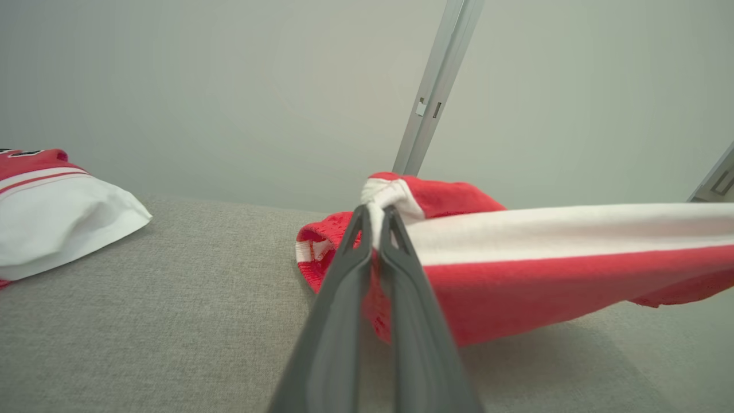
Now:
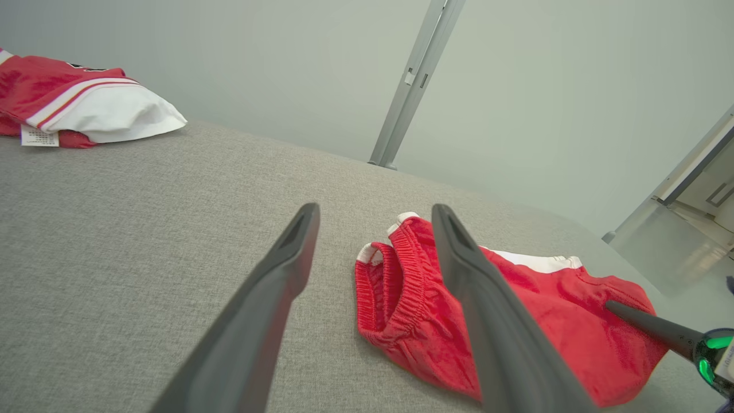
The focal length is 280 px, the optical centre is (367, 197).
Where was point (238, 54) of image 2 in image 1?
[221, 101]
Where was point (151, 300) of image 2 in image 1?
out of view
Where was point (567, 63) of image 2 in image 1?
[590, 76]
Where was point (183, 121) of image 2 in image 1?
[146, 217]
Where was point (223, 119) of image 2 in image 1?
[210, 176]
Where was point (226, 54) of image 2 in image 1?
[207, 102]
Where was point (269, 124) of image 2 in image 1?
[263, 176]
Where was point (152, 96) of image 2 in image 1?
[100, 187]
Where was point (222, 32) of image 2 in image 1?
[199, 78]
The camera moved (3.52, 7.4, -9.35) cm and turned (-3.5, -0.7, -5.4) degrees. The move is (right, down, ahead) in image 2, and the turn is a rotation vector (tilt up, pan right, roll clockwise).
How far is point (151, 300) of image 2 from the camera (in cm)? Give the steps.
In image 1: out of view, so can't triangulate
Depth by eye ≈ 17.1 cm
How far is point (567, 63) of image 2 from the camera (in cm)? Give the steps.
In image 1: (590, 76)
Lens distortion: too large to triangulate
Depth by eye ≈ 68.8 cm
